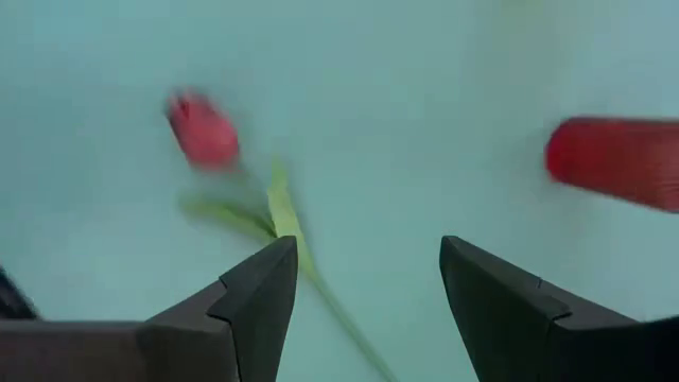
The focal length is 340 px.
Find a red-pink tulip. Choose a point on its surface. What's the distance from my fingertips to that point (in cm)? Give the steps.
Where the fingertips would meet: at (373, 253), depth ≈ 11.0 cm
Red-pink tulip: at (202, 129), depth ≈ 20.9 cm
Ahead = object depth − fingertip depth = 20.9 − 11.0 = 9.9 cm
Right of the fingertips ≈ -9.5 cm
Down from the fingertips ≈ -5.8 cm
Total distance = √(ahead² + right² + down²) = √(9.9² + (-9.5)² + (-5.8)²) = 14.9 cm
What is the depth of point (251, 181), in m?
0.243
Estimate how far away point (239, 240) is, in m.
0.251
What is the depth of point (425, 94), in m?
0.254
